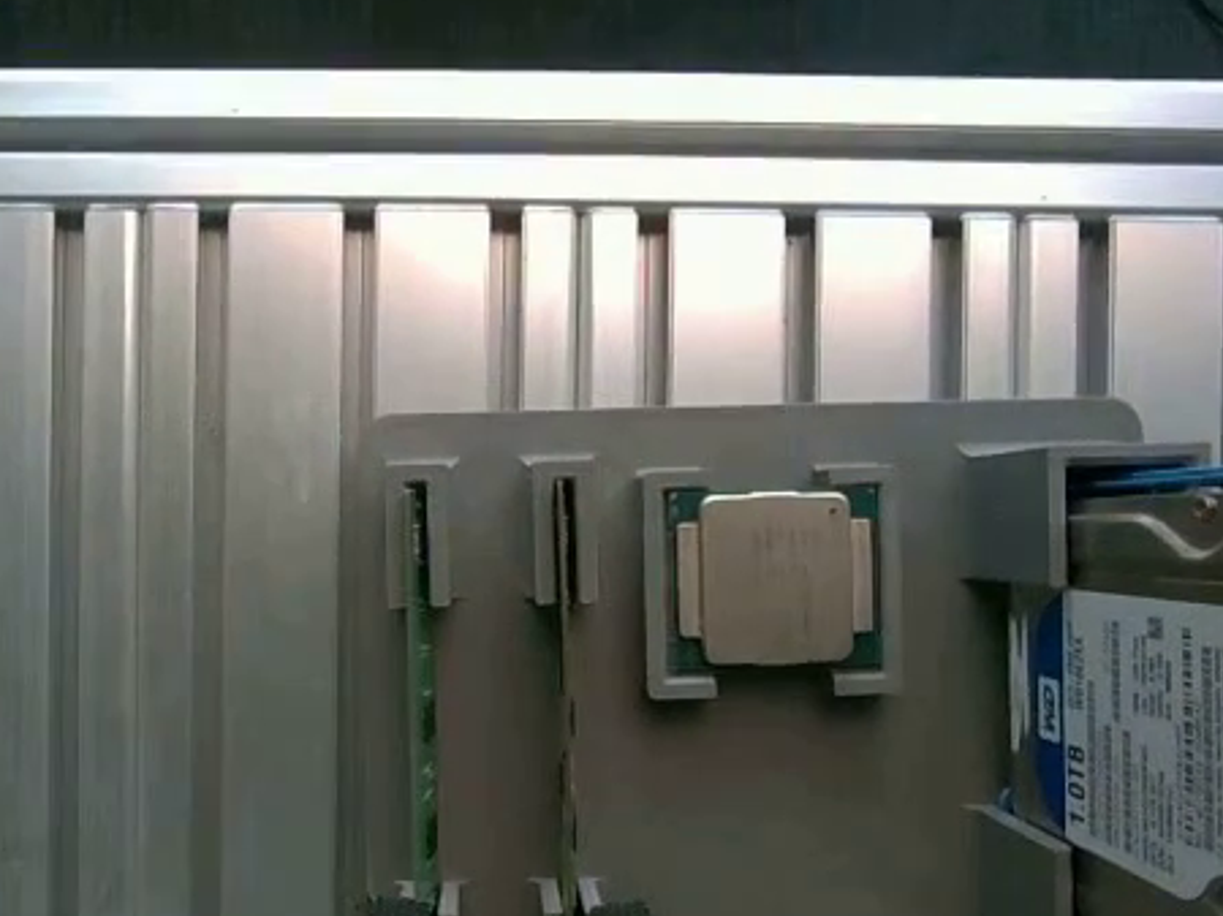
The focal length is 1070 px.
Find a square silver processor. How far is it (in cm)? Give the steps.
Position in the image: (775, 547)
Edges: (775, 493), (775, 664)
Size in pixels = 664 - 493 = 171 px
Actual size: about 4.3 cm
Depth = focal length * actual size / size in pixels = 1070 * 4.3 / 171 = 26.9 cm
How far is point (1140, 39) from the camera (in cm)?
115.7
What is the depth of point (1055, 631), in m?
0.252
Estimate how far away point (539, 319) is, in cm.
29.0
